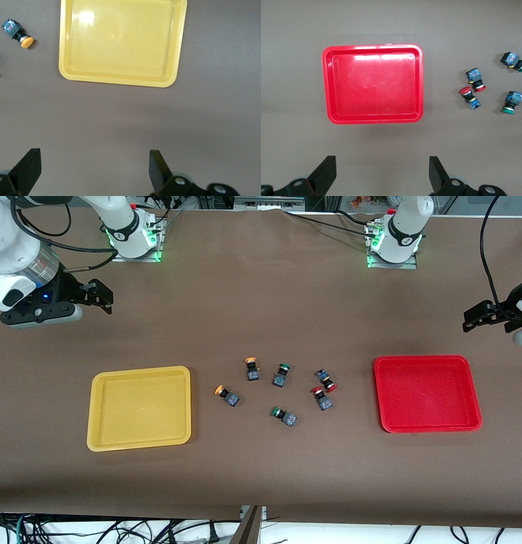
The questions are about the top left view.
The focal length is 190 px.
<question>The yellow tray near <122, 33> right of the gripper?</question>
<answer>yes</answer>
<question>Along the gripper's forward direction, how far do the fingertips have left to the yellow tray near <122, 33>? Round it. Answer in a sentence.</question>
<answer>Ignoring sideways offset, the yellow tray near <122, 33> is ahead of the fingertips along the approach axis by 39 cm.</answer>
